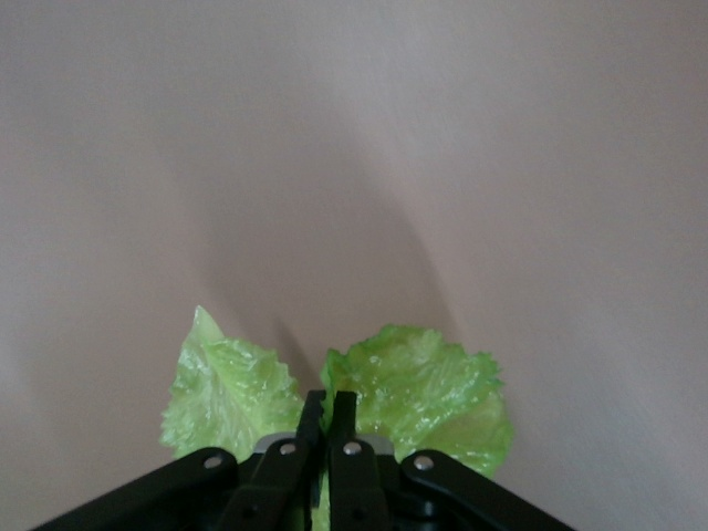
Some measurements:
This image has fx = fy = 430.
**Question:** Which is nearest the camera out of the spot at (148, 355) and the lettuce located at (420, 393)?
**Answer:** The lettuce located at (420, 393) is the nearer one.

